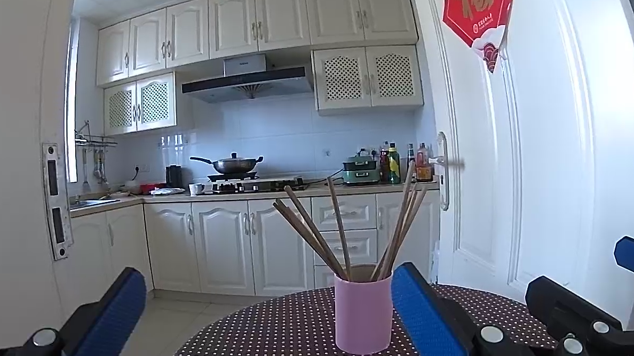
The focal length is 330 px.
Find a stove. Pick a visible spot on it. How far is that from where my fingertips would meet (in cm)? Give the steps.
Where the fingertips would meet: at (268, 263), depth: about 13.1 cm
Stove: at (226, 182), depth: about 230.5 cm
Forward = object depth - fingertip depth = 230.5 - 13.1 = 217.4 cm
Right of the fingertips: about -30.0 cm
Down from the fingertips: about 0.4 cm
Total distance = sqrt(forward^2 + right^2 + down^2) = sqrt(217.4^2 + (-30.0)^2 + 0.4^2) = 219.5 cm
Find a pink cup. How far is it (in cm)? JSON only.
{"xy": [362, 305], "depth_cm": 37.6}
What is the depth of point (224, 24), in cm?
222.8
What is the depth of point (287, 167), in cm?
254.0
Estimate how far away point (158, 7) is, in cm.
234.1
